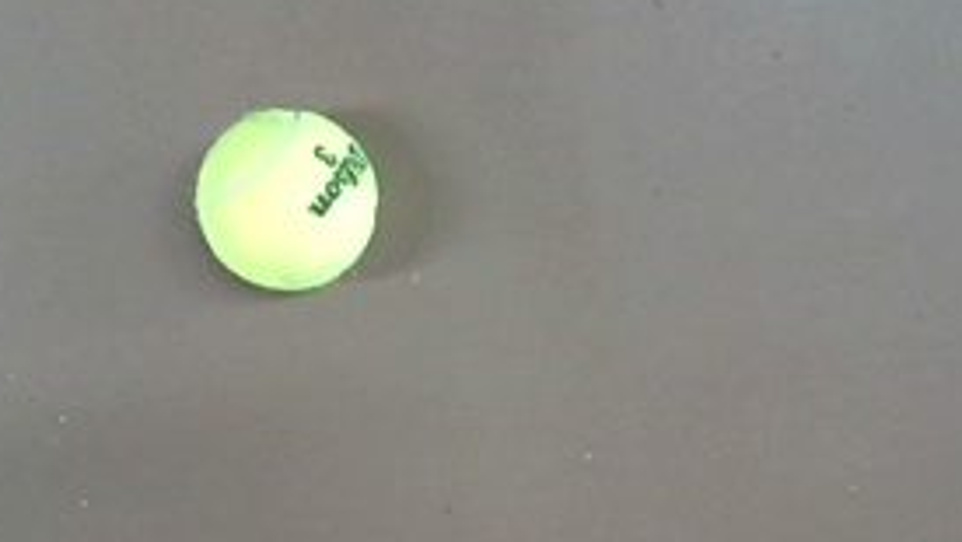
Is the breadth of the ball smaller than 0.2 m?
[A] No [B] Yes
B
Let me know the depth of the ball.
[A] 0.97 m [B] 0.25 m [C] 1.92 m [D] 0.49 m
D
